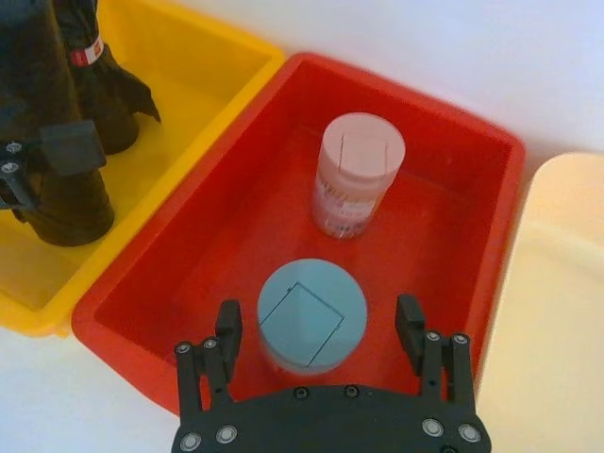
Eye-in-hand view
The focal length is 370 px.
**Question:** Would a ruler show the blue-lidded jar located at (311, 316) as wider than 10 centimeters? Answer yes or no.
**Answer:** no

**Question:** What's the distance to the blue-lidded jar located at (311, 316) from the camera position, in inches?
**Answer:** 6.5 inches

